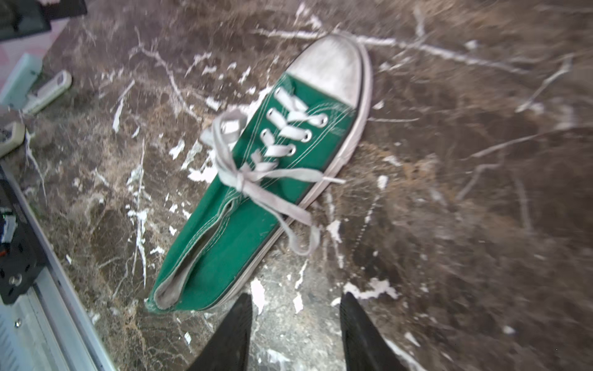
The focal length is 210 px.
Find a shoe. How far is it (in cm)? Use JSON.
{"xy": [297, 142], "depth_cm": 17.3}
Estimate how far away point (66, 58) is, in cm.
37.2
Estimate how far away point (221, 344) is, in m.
0.06
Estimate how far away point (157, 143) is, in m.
0.27
